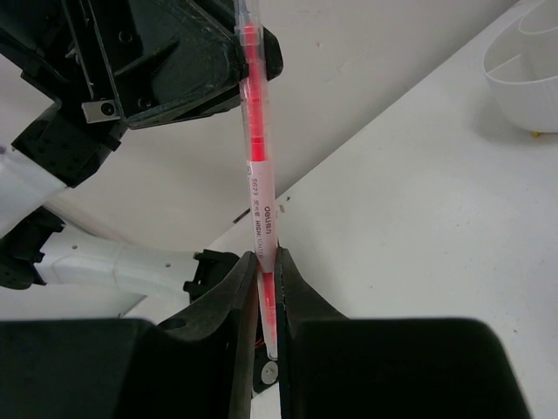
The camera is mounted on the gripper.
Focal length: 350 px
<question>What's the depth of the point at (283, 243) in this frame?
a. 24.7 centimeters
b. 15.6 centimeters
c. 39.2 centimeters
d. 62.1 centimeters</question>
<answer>d</answer>
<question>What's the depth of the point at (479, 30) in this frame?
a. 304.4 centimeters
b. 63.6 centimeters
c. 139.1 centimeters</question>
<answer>b</answer>
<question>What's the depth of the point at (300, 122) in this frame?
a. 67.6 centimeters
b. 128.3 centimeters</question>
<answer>a</answer>
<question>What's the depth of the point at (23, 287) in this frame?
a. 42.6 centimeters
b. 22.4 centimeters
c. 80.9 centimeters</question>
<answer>a</answer>
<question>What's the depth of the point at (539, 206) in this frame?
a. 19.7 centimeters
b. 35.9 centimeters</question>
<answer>b</answer>
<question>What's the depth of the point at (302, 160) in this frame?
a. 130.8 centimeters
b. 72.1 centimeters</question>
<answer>b</answer>
